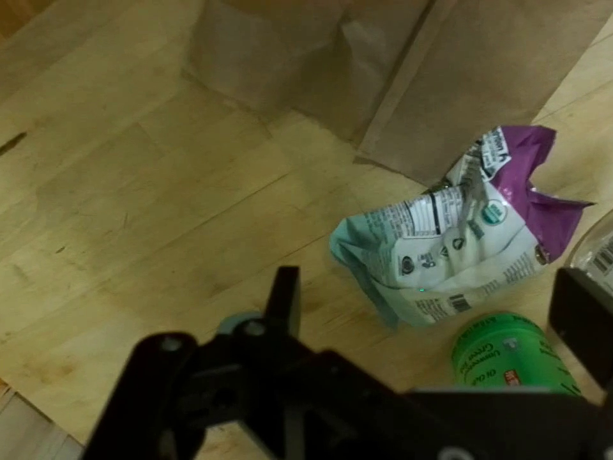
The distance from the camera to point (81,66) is 25.9 centimetres.
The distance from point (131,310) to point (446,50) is 26.1 centimetres.
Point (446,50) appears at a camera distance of 24.5 centimetres.
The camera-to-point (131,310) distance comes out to 33.1 centimetres.
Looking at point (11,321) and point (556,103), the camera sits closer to point (556,103).
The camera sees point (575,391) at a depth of 25.7 centimetres.
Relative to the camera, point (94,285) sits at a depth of 32.3 centimetres.
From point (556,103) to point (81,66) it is 26.0 centimetres.
